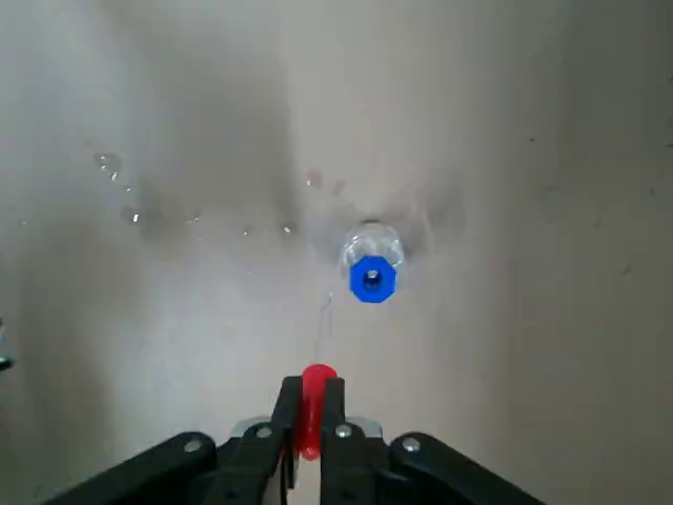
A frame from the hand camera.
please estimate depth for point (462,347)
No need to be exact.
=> 42cm, roughly.
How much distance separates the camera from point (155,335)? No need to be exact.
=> 45cm, roughly.
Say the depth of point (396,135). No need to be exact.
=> Approximately 37cm.
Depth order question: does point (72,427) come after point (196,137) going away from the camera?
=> yep
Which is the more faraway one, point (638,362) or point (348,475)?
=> Point (638,362) is the more distant one.
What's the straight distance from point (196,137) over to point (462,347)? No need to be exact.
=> They're about 34cm apart.
